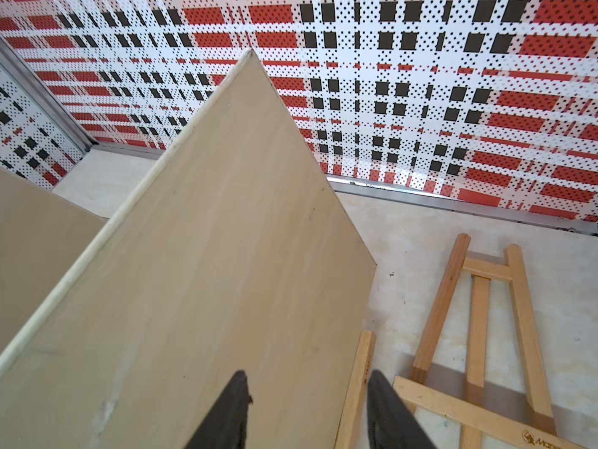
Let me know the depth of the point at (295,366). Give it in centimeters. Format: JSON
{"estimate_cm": 25.5}
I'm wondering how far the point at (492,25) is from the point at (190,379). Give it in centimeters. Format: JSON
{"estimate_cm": 45.8}
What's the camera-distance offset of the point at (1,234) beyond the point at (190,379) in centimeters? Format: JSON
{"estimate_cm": 7.5}
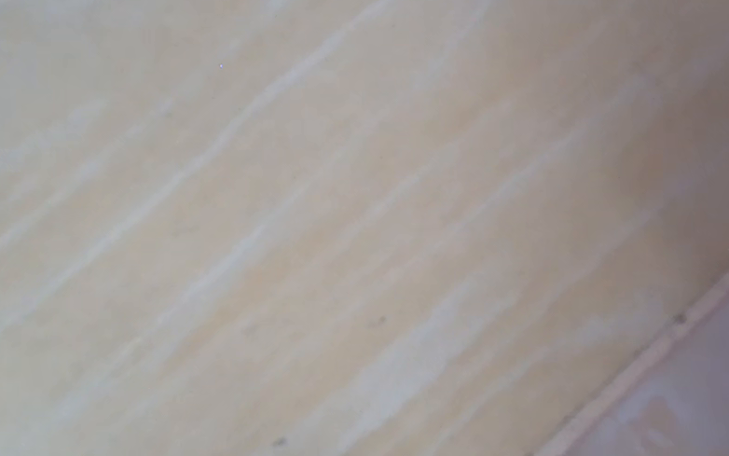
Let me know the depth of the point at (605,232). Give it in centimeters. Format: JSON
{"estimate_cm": 9.0}
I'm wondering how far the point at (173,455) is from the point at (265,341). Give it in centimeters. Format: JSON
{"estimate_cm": 1.8}
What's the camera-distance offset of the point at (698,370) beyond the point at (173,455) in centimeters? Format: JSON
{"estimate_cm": 2.6}
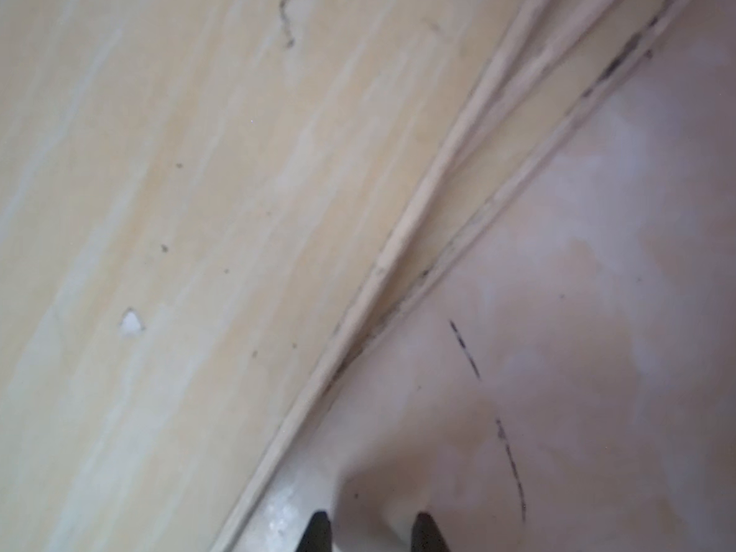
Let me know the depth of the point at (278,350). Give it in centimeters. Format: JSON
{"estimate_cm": 9.1}
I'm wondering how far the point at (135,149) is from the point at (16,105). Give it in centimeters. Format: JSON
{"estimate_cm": 3.1}
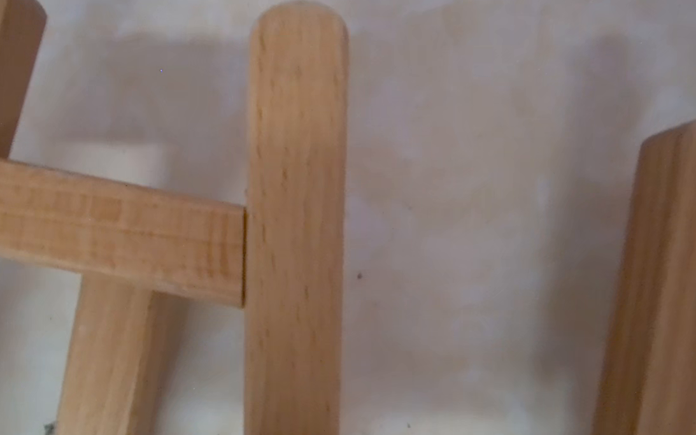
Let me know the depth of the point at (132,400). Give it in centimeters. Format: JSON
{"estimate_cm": 9.6}
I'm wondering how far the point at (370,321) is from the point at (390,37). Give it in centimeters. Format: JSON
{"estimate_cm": 8.4}
